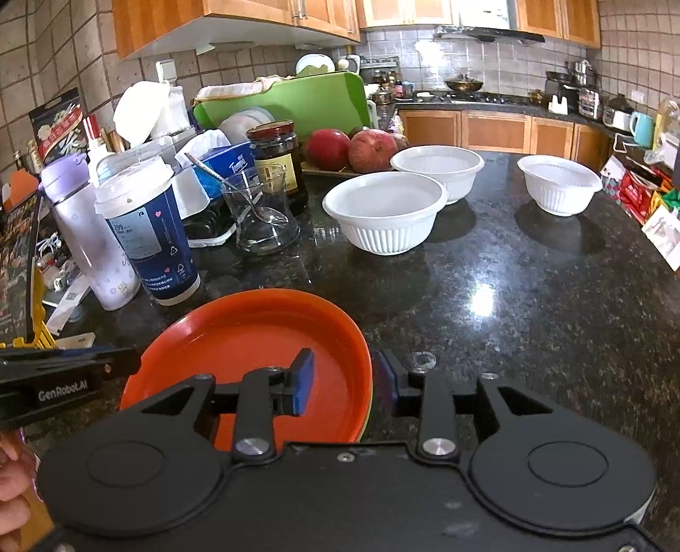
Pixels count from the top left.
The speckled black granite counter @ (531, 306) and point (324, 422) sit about 20.9 centimeters from each other.
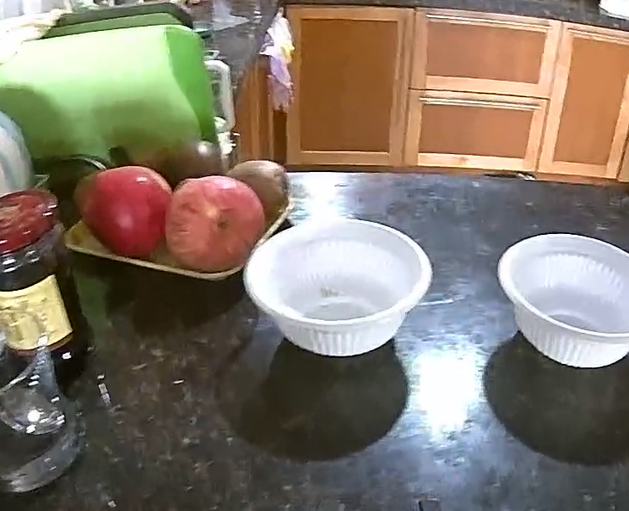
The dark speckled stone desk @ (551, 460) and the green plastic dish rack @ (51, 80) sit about 60.1 centimeters from each other.
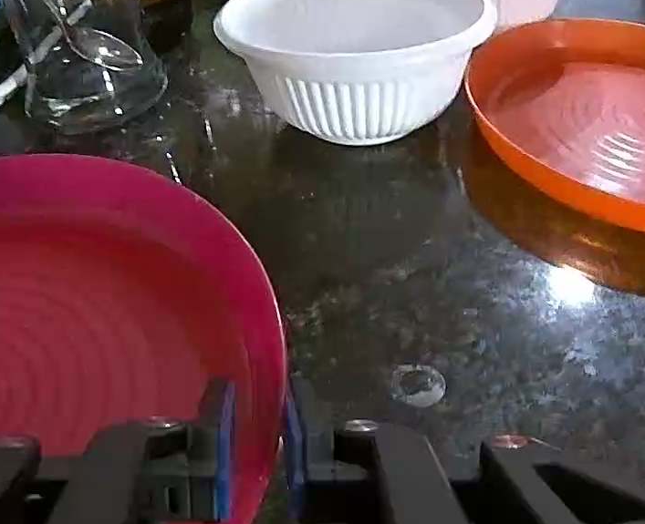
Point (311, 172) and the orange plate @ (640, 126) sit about 17.4 centimeters from each other.
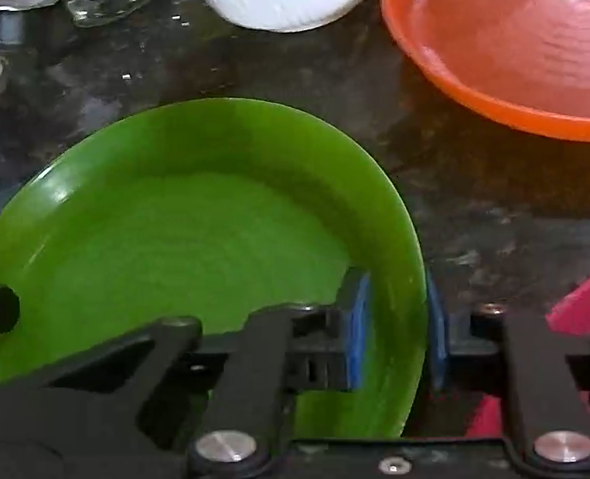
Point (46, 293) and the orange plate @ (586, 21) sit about 25.7 centimeters from each other.
